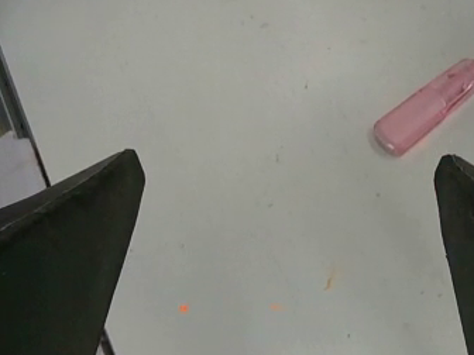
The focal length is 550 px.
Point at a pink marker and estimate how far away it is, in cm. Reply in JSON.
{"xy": [425, 110], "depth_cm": 36.1}
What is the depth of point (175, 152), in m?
0.403
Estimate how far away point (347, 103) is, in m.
0.387
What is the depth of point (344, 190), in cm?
36.2
